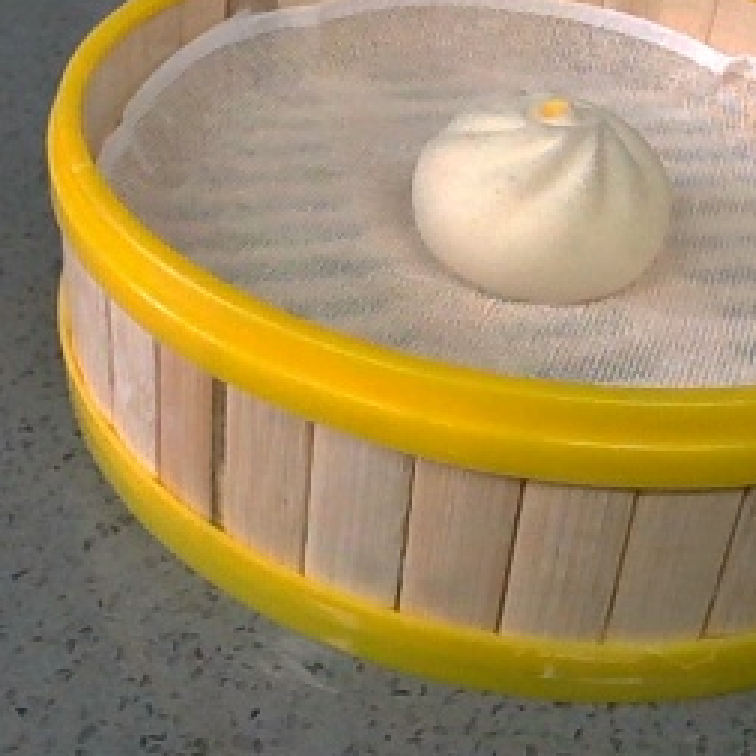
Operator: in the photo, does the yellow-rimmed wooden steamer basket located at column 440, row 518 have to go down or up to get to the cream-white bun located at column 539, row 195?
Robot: Up.
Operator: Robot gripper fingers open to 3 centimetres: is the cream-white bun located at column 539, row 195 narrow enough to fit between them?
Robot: Nope.
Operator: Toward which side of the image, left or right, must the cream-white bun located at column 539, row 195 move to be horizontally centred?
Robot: Left.
